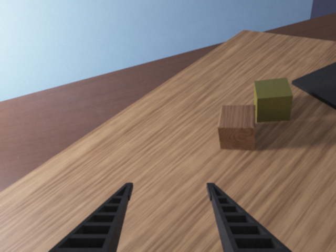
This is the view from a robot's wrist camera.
Query: Compute the depth of the block at pixel 237,127 in camera coordinates. [centimeters]
Result: About 24.6 cm.
Query: Compute the depth of the surface at 331,216 in camera coordinates. [centimeters]
Result: About 19.6 cm.
Query: Compute the depth of the surface at 204,143 in camera coordinates. [centimeters]
Result: About 29.3 cm.
